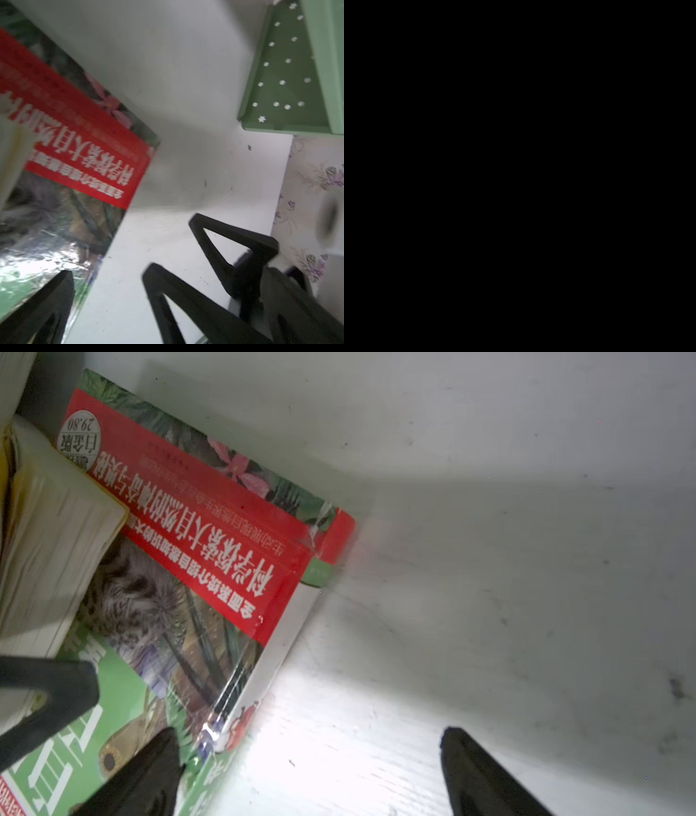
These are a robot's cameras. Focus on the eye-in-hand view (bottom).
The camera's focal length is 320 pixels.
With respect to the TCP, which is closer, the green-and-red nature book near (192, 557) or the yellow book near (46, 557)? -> the green-and-red nature book
